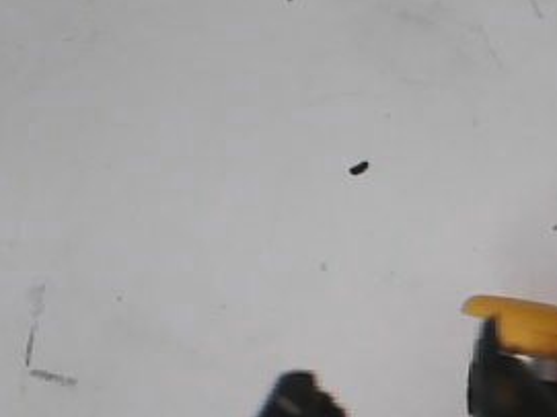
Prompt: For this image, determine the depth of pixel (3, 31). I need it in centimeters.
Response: approx. 35.8 centimeters

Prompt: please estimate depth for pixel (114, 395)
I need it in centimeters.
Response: approx. 32.0 centimeters

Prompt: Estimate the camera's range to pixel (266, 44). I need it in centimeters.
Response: approx. 31.9 centimeters

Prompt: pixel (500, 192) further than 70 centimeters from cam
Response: no

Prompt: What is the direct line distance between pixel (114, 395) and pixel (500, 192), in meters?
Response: approx. 0.133 meters

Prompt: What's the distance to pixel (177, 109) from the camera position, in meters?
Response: approx. 0.327 meters

